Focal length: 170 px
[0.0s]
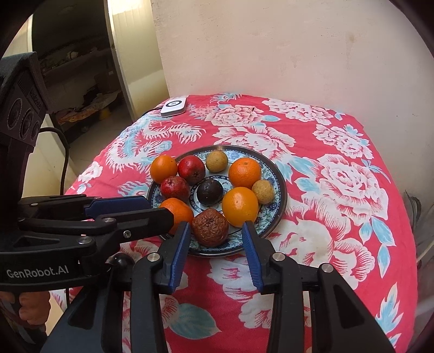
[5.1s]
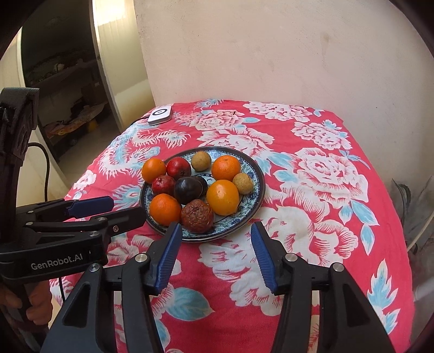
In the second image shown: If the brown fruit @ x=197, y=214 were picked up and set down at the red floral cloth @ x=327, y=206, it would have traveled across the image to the right.
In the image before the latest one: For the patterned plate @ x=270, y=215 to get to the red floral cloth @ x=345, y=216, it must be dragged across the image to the right.
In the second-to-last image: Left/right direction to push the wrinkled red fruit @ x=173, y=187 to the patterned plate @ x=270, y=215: right.
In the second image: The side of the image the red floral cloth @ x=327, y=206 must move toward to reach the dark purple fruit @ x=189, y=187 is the left.
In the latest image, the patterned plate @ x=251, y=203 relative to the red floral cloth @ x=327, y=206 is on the left.
